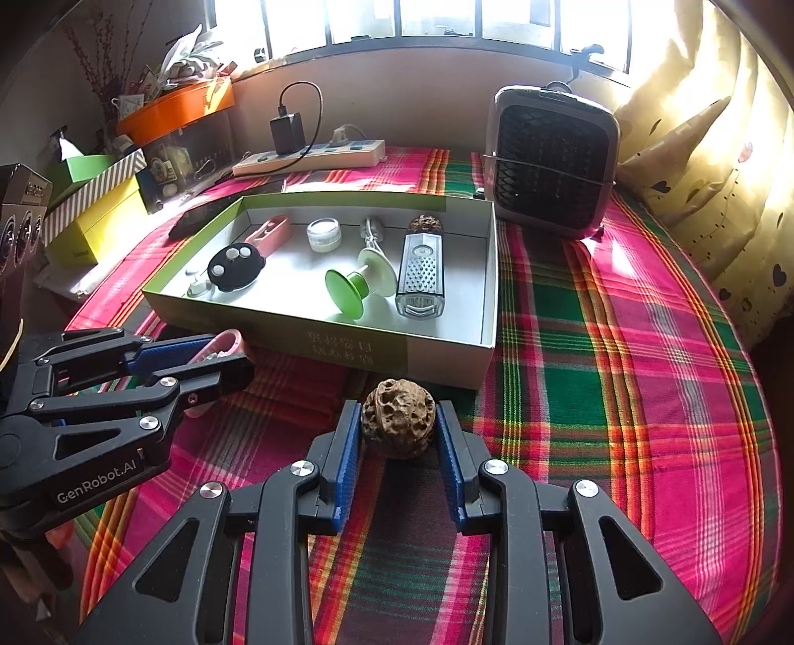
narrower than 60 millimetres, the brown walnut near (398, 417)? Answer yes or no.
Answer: yes
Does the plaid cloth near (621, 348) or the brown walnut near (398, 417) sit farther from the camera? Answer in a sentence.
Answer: Of the plaid cloth near (621, 348) and the brown walnut near (398, 417), the camera is farther from the plaid cloth.
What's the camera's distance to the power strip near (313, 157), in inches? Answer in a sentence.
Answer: Measured from the camera, the power strip near (313, 157) is 15.3 inches away.
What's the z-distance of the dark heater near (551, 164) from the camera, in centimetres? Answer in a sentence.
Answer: The dark heater near (551, 164) is at a depth of 19.8 centimetres.
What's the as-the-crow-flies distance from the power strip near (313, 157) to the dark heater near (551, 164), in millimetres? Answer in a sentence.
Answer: The distance separating the power strip near (313, 157) and the dark heater near (551, 164) is roughly 336 millimetres.
